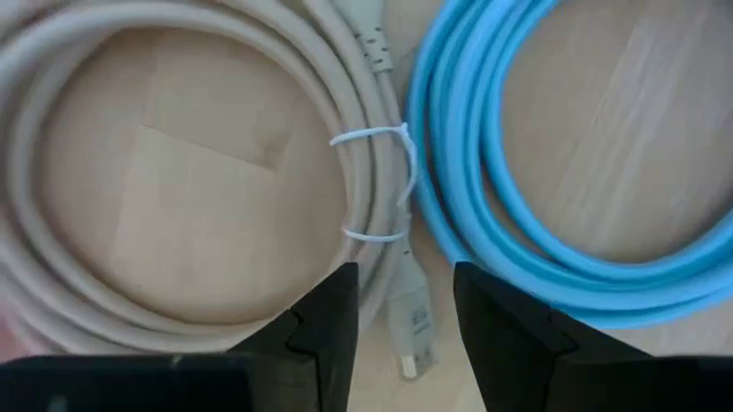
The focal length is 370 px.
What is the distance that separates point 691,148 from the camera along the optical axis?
0.437 feet

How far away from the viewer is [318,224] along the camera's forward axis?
0.444 ft

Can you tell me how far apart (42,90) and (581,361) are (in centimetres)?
16.6

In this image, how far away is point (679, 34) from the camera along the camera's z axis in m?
0.12

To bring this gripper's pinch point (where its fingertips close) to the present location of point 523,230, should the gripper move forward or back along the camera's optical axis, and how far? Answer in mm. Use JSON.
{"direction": "forward", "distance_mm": 23}

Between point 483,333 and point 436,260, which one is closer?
point 483,333

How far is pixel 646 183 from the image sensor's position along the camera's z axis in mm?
136

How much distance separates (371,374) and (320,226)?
0.07 meters

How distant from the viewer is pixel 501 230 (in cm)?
13.0

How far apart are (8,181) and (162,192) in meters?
0.05

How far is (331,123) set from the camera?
116 millimetres

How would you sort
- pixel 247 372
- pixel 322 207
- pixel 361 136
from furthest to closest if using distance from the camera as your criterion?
pixel 322 207 > pixel 361 136 > pixel 247 372

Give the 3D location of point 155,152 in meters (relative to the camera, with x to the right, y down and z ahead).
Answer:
(-0.074, -0.020, 0.127)

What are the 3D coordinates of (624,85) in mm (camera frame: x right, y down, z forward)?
(89, -43, 127)

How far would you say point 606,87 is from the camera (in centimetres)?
12.7

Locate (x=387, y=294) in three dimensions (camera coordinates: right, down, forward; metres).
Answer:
(0.006, 0.030, 0.131)

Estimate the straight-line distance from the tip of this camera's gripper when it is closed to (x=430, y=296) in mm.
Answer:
38

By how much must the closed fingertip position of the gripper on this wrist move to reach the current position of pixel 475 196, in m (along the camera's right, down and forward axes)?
(0.026, -0.024, 0.015)

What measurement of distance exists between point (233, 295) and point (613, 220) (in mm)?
147

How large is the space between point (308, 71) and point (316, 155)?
0.093 feet

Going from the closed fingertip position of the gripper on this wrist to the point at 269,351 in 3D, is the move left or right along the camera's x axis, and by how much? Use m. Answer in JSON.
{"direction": "left", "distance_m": 0.026}

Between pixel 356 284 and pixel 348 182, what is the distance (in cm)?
3.9

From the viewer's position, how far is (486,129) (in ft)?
0.41

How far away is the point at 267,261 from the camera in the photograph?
0.14 metres

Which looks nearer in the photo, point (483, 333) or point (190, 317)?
point (483, 333)

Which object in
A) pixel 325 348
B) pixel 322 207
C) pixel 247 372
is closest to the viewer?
pixel 247 372

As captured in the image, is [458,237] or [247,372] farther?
[458,237]
